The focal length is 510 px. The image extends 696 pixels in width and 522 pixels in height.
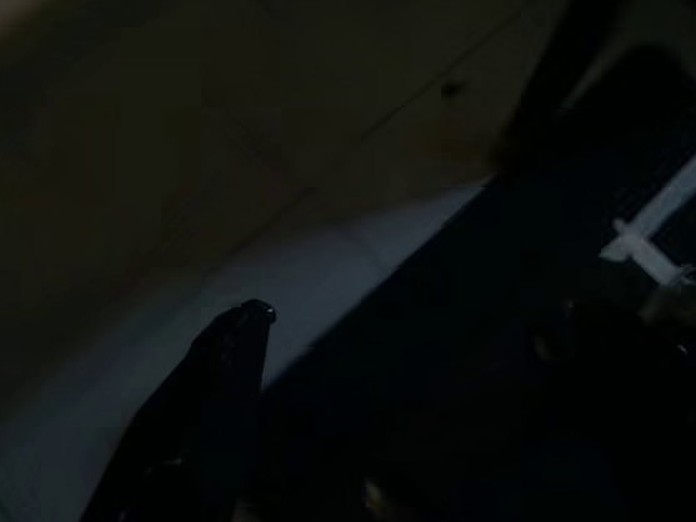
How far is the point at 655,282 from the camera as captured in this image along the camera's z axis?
685 millimetres

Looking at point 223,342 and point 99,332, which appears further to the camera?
point 99,332

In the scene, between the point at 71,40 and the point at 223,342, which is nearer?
the point at 223,342

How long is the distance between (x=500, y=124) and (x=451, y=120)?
3.04 inches

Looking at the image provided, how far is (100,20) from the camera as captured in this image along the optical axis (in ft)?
2.907

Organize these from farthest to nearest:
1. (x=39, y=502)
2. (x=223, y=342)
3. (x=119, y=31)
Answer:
1. (x=119, y=31)
2. (x=39, y=502)
3. (x=223, y=342)

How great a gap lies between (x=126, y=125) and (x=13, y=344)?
38.4cm

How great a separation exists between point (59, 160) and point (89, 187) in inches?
2.77

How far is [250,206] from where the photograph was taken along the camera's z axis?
2.604 ft

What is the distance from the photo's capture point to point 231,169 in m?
0.808

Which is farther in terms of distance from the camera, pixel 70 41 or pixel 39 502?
pixel 70 41

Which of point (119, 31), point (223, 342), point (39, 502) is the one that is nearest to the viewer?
point (223, 342)

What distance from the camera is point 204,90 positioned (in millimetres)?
840

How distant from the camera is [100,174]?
0.819m

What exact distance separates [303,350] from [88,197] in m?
0.427

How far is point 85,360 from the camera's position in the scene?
79.2cm

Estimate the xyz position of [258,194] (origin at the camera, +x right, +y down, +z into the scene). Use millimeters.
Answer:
(-140, -105, 796)

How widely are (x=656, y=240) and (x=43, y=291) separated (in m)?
0.928

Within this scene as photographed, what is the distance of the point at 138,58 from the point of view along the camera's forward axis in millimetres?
862

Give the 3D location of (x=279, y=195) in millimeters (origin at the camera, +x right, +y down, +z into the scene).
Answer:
(-106, -103, 793)

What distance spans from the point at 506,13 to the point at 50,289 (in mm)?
874

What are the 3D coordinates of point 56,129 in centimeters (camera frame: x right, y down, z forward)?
(-47.6, -21.6, 83.8)

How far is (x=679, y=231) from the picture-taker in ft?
2.369
